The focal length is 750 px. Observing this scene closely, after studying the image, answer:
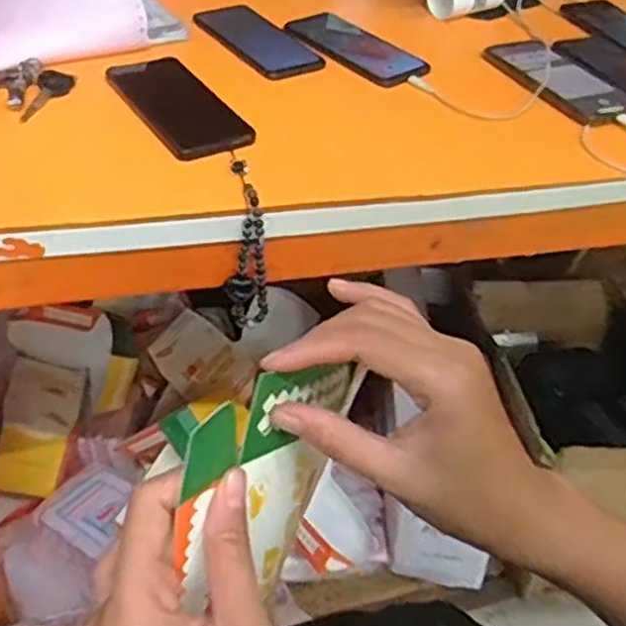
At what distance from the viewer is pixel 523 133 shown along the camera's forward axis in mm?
712

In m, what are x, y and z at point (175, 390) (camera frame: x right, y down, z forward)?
(-0.215, 0.109, 1.201)

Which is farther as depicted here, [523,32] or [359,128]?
[523,32]

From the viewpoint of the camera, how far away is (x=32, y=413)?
1.08m

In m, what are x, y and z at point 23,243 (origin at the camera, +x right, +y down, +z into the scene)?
(-0.210, -0.052, 0.532)

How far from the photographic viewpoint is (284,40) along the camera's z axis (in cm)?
78.9

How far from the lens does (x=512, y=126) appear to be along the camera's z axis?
2.363 ft

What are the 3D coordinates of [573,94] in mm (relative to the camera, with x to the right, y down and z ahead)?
(265, -227, 763)

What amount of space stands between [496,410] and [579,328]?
3.291 feet

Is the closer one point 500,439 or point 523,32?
point 500,439

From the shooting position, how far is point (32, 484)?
107.5 cm

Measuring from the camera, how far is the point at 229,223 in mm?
578

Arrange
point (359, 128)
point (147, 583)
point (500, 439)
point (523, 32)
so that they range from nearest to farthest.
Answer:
point (147, 583)
point (500, 439)
point (359, 128)
point (523, 32)

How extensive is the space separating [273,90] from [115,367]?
0.55 metres

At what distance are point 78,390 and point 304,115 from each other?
599 millimetres

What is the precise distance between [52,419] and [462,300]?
2.166ft

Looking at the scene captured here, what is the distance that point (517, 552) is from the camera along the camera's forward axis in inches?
13.77

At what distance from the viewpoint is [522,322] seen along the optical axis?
129.6cm

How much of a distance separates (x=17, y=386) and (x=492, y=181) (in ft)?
2.50

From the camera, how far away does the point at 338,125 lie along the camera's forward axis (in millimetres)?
727

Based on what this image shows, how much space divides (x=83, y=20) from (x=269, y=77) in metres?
0.19

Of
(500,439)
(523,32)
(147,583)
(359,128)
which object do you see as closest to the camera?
(147,583)
